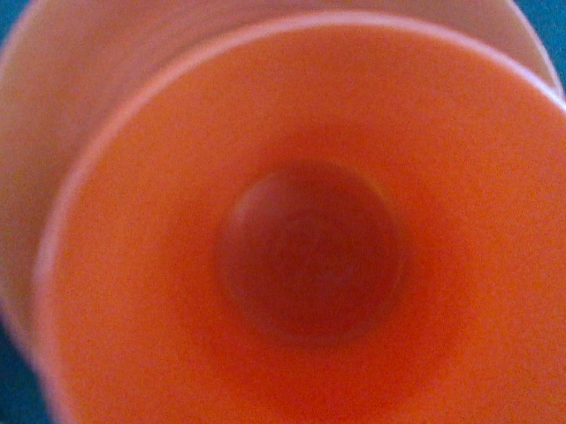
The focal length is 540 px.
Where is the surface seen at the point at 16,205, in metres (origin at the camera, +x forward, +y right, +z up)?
(0.119, -0.059, 0.002)

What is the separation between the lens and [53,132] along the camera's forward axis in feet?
0.427

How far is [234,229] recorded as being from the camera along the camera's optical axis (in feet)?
0.506

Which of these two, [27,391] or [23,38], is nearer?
[23,38]

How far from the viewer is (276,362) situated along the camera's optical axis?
0.465ft

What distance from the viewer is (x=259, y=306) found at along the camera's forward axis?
155 mm

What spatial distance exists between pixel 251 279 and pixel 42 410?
0.238 ft

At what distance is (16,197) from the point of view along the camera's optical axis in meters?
0.120

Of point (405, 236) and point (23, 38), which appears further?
point (405, 236)

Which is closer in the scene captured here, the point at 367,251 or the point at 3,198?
the point at 3,198

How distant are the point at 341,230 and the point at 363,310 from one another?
0.078ft

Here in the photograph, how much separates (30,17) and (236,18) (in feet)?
0.176

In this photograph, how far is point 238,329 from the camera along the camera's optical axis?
146 mm

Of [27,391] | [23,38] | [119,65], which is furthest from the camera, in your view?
[27,391]

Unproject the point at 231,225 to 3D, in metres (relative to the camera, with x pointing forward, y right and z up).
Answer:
(0.154, -0.015, -0.004)

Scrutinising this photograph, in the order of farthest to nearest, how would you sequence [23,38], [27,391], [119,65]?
1. [27,391]
2. [119,65]
3. [23,38]

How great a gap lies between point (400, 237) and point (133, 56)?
8.7 cm

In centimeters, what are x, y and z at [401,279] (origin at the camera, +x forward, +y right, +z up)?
(15.2, 3.3, -1.9)

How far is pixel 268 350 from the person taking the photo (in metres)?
0.146

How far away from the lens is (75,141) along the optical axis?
0.448 feet

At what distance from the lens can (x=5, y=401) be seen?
15.9 cm

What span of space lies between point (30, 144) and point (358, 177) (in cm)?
8.3
